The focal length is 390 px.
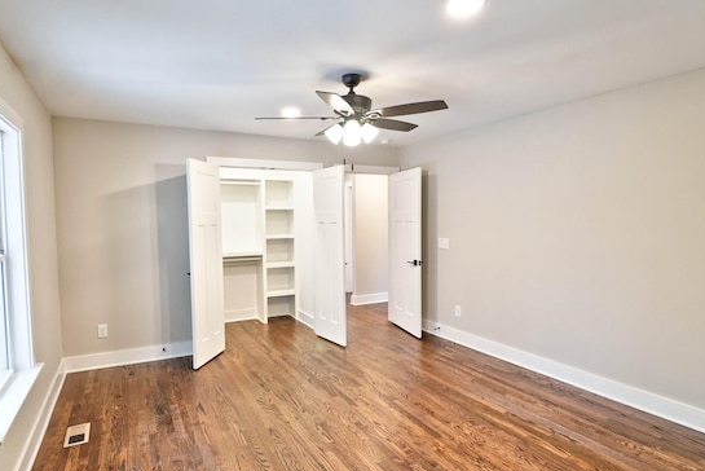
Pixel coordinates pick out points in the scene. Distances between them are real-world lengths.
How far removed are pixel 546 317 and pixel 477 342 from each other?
0.93 m

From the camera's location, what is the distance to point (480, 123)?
435cm

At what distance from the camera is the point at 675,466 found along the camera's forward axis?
246cm

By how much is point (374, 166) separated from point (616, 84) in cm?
298

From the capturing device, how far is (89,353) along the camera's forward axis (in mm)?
3901

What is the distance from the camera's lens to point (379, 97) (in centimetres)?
334

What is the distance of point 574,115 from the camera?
354cm

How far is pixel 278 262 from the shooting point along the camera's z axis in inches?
237

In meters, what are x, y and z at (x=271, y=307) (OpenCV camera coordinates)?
(-1.29, 1.13, 6.08)

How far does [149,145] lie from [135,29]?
7.61ft

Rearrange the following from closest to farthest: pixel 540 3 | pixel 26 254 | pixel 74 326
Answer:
pixel 540 3 → pixel 26 254 → pixel 74 326

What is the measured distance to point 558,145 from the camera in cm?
370

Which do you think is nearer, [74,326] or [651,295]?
[651,295]

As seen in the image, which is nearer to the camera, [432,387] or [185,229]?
[432,387]

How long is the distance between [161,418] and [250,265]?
3.08m

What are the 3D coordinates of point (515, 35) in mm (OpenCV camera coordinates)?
(912, -1124, 2243)

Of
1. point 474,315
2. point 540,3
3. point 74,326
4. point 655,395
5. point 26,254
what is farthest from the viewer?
point 474,315

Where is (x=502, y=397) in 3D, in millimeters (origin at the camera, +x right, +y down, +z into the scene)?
(1253, 1364, 3348)

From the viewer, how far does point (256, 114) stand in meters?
3.76

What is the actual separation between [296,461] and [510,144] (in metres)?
3.51

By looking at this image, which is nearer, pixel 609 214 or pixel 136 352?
pixel 609 214

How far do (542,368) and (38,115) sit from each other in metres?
5.04

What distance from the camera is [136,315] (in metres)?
4.09
